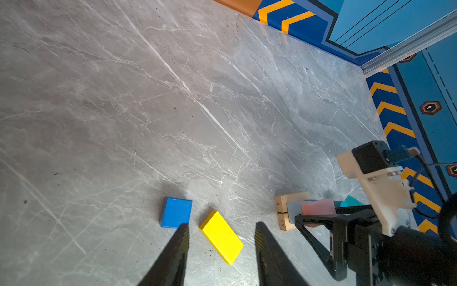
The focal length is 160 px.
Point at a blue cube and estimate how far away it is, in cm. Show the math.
Pixel: (176, 212)
Edge pixels: (161, 211), (190, 216)
Apparent size = √((190 − 161)² + (216 − 211)²) = 29 px
Real size ≈ 3.3 cm
Distance = focal length × real size ÷ apparent size = 160 × 3.3 ÷ 29 = 18.2 cm
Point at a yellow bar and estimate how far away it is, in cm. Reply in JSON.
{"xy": [221, 236], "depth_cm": 21.3}
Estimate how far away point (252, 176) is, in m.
0.276
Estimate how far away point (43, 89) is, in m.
0.182
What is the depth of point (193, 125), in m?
0.253
